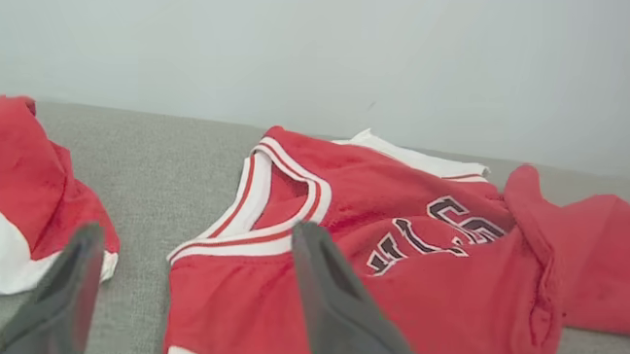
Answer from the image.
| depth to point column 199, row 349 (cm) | 18 |
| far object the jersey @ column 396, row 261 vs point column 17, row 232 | jersey @ column 396, row 261 |
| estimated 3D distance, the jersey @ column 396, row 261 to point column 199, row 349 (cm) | 13 |
